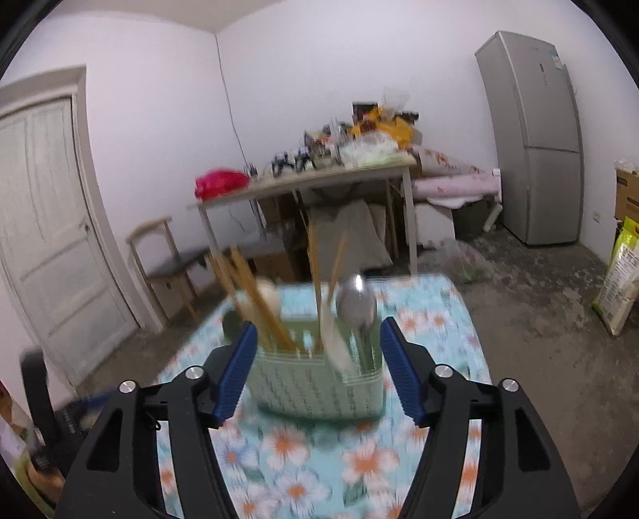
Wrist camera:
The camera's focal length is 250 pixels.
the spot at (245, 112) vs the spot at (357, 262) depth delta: 57cm
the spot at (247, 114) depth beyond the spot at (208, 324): 163cm
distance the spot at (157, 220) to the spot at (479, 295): 212cm
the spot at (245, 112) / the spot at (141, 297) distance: 205cm
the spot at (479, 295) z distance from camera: 111cm
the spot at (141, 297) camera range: 135cm
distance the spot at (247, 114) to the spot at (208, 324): 242cm
